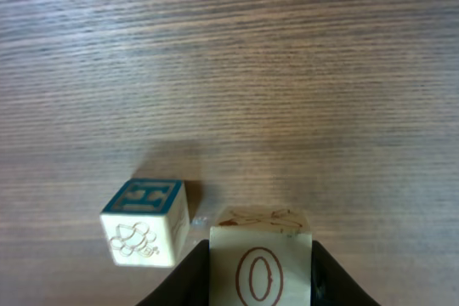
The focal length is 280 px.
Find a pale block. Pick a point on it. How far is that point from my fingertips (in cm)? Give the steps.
Where the fingertips would meet: pixel (259, 253), depth ≈ 9.5 cm
Pale block: pixel (144, 216), depth ≈ 11.7 cm
Ahead = object depth - fingertip depth = 11.7 - 9.5 = 2.2 cm
Right of the fingertips ≈ -4.9 cm
Down from the fingertips ≈ -0.8 cm
Straight-line distance = √(ahead² + right² + down²) = √(2.2² + (-4.9)² + (-0.8)²) = 5.4 cm
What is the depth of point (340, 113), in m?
0.126
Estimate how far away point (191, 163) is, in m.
0.140
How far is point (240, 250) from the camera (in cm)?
8.2
